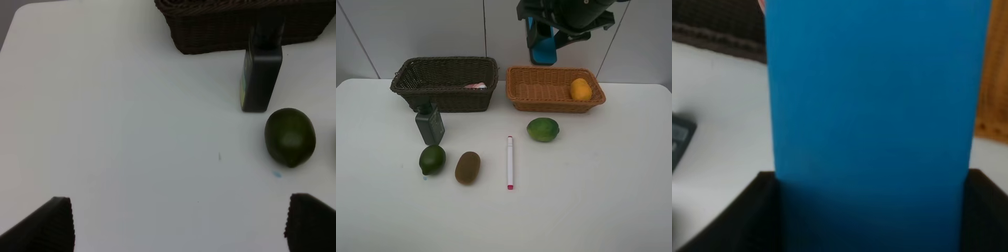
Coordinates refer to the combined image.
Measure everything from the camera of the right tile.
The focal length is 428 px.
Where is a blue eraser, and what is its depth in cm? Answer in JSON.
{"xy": [875, 89], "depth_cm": 9.9}
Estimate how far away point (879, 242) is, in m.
0.112
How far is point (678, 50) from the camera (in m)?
0.463
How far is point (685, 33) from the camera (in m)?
0.356
